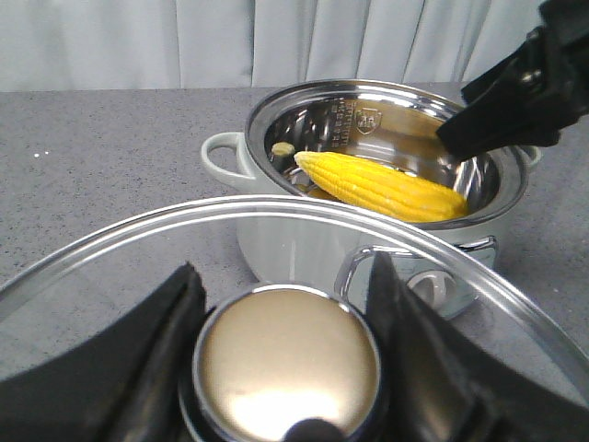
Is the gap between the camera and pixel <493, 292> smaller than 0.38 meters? Yes
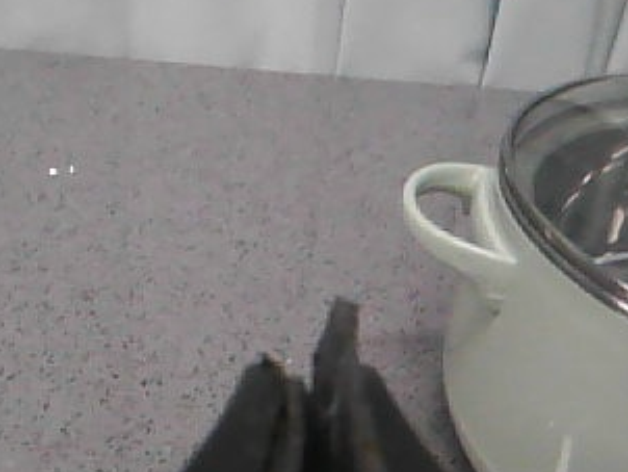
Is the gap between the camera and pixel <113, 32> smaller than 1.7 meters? Yes
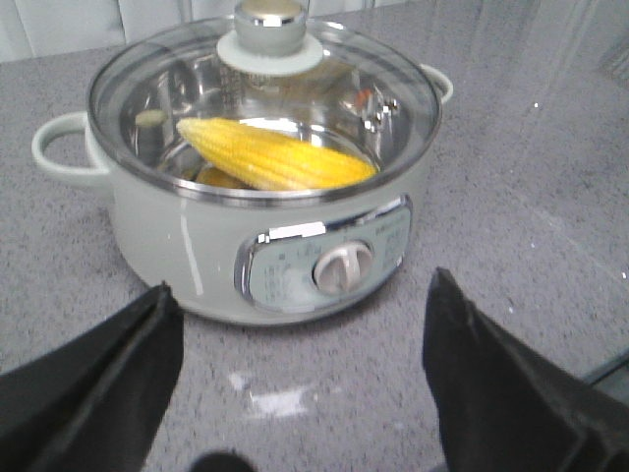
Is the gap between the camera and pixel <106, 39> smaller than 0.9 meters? Yes
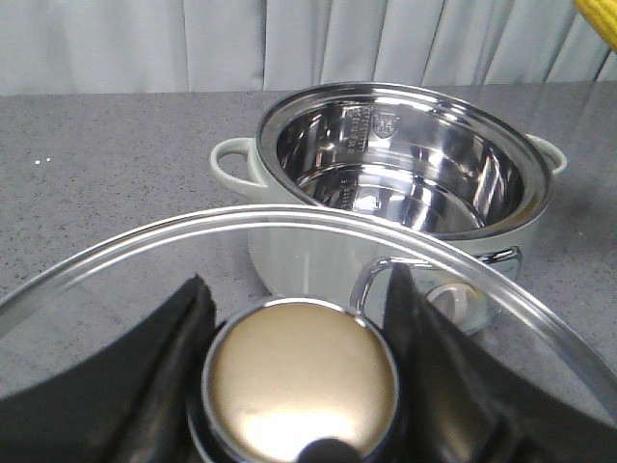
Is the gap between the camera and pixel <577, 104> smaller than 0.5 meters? No
